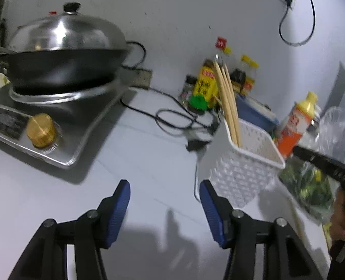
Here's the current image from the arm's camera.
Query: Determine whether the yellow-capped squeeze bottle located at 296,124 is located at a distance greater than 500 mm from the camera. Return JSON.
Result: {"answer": false}
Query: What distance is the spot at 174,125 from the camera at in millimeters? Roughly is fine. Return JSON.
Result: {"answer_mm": 394}
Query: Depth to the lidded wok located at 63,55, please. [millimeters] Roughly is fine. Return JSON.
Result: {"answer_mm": 156}
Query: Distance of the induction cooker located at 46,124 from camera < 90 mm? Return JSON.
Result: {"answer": false}
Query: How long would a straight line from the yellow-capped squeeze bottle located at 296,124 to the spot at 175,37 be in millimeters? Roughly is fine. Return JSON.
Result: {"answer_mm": 462}
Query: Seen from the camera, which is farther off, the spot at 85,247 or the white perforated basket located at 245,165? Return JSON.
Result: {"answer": "white perforated basket located at 245,165"}
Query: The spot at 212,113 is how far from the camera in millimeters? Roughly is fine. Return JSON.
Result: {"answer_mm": 555}
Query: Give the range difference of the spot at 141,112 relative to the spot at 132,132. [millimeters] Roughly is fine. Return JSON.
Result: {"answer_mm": 76}
